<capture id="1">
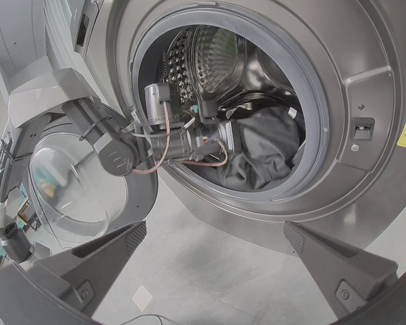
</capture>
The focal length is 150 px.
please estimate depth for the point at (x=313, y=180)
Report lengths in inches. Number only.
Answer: 6.4
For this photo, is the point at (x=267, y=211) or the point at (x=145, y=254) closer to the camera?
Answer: point at (x=267, y=211)
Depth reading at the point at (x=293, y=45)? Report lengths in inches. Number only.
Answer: 3.2
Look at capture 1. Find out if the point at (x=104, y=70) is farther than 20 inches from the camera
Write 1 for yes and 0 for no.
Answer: 0
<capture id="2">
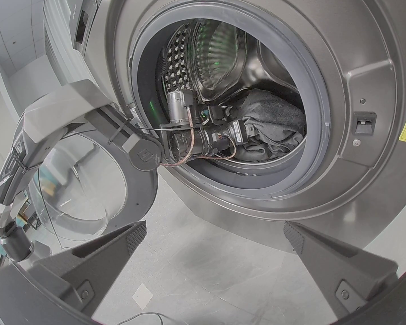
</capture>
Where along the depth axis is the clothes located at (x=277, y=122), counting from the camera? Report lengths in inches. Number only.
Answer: 10.3
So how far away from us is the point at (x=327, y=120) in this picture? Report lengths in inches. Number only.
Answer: 4.1
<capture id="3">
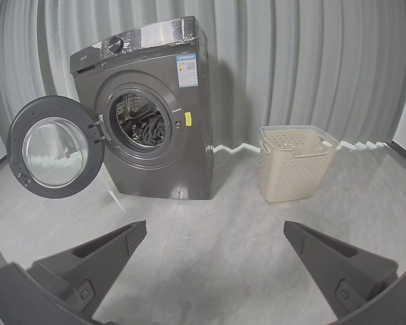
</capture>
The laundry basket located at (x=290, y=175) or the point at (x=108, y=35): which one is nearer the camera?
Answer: laundry basket located at (x=290, y=175)
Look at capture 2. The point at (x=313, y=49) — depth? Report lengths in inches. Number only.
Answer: 3.0
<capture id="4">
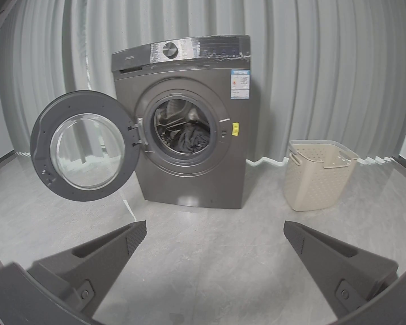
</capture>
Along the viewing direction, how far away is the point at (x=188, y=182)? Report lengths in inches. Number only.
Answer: 30.0
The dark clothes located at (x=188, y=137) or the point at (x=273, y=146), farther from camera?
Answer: point at (x=273, y=146)
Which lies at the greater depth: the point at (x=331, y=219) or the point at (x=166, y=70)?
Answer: point at (x=331, y=219)
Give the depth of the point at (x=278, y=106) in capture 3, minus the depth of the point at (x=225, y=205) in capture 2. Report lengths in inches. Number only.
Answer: 24.4
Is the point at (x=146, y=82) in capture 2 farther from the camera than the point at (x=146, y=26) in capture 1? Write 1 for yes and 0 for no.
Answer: 1
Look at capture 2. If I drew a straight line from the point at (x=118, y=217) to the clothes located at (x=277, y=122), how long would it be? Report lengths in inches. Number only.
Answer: 19.5
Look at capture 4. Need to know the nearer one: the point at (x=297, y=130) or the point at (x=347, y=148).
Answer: point at (x=347, y=148)
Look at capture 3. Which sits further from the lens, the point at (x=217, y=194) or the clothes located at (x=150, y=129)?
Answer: point at (x=217, y=194)
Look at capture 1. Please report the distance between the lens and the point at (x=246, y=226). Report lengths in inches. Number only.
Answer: 15.4
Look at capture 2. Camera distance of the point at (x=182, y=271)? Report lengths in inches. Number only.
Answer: 20.0
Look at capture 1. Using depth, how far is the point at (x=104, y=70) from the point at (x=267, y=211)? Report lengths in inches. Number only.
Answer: 18.1
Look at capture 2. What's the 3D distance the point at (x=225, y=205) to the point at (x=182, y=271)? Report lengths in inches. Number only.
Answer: 14.7
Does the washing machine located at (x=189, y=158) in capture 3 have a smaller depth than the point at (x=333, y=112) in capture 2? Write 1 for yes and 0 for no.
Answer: 0
